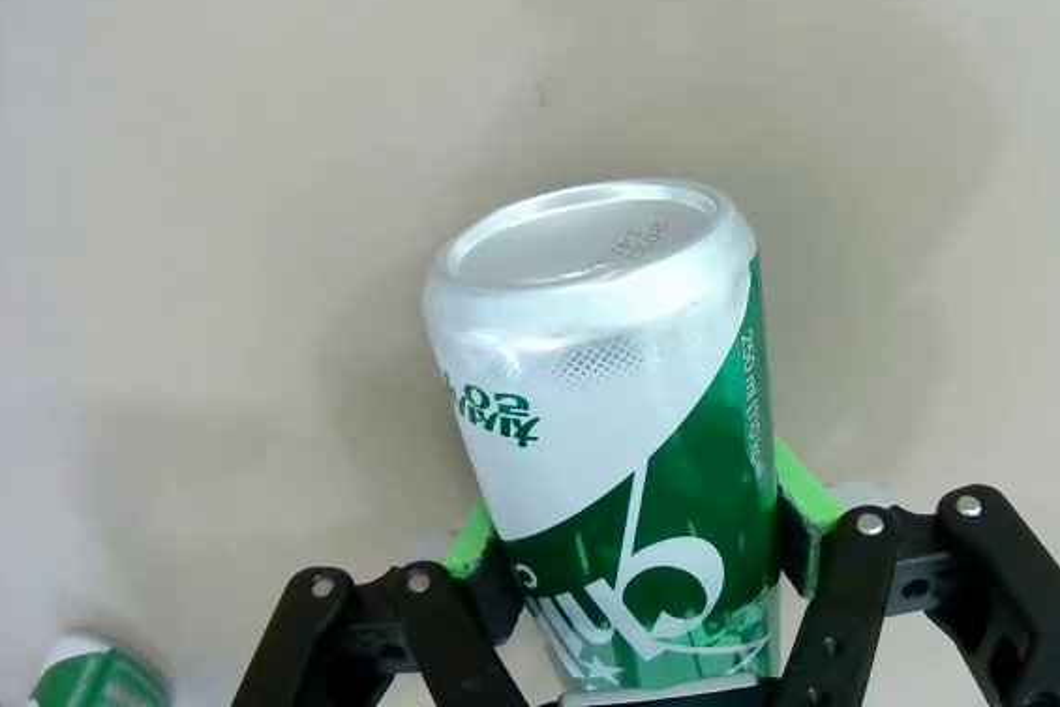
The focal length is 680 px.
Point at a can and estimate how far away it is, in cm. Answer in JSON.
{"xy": [593, 312], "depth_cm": 9.0}
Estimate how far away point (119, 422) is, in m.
0.146
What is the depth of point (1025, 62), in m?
0.134
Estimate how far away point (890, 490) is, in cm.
17.6
